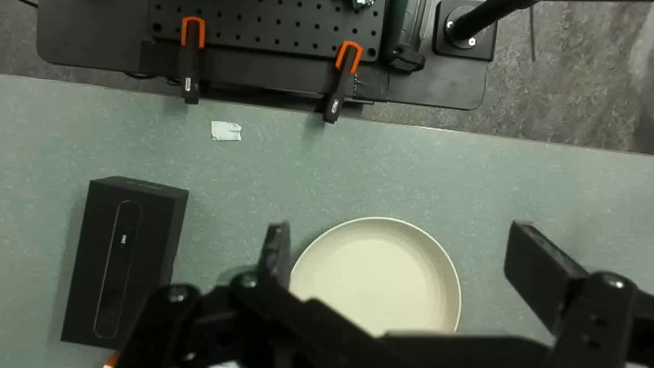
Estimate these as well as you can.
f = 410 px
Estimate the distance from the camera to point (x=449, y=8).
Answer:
approx. 0.599 meters
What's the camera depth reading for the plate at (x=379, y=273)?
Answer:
approx. 0.606 meters
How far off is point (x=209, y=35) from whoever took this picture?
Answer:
approx. 0.546 meters
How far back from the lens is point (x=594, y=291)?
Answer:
approx. 0.111 meters
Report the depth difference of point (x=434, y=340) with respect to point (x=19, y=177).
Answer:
approx. -0.451 meters
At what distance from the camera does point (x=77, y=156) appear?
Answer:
approx. 0.552 meters
